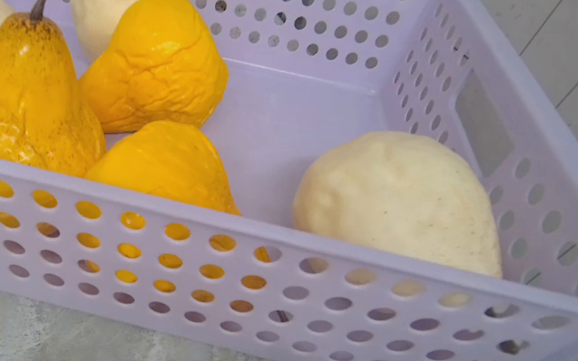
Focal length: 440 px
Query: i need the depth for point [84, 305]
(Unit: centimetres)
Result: 16.5 centimetres
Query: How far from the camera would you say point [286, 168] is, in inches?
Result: 11.1 inches
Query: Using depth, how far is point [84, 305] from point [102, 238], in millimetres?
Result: 48 millimetres
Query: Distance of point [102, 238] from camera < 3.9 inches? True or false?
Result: false
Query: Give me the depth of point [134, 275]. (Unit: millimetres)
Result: 155 millimetres
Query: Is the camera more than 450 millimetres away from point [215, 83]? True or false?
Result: false
